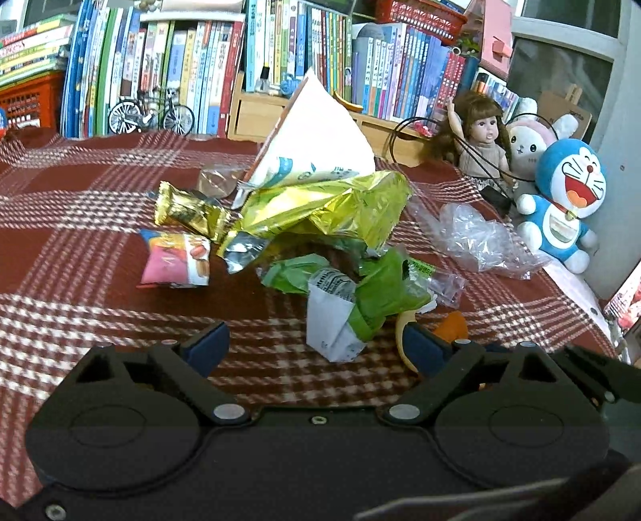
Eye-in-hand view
Q: What is the distance between the camera and the model bicycle @ column 150, row 114?
(A) 85.4 cm
(B) 46.1 cm
(C) 158.4 cm
A: B
Q: What is the distance between the camera and the blue cat plush @ column 565, row 200?
(A) 20.4 cm
(B) 28.8 cm
(C) 14.4 cm
(D) 40.8 cm
A: D
Q: What is the distance between the camera and the doll @ column 481, row 140?
(A) 25.3 cm
(B) 53.1 cm
A: B
Q: What is the distance between the camera and the yellow-green foil bag @ column 321, row 213?
(A) 10.9 cm
(B) 16.9 cm
A: B
Q: What is the distance between the camera and the pink snack packet @ column 176, row 261?
(A) 8.5 cm
(B) 18.6 cm
(C) 3.9 cm
A: B
Q: What is the distance between the camera and the green-and-white wrapper @ column 341, row 317?
(A) 107.3 cm
(B) 16.8 cm
(C) 31.1 cm
(D) 57.8 cm
A: B
Q: Which one's further back, point column 411, row 115 or the red plaid tablecloth @ column 80, row 257?
(A) the red plaid tablecloth @ column 80, row 257
(B) point column 411, row 115
A: B
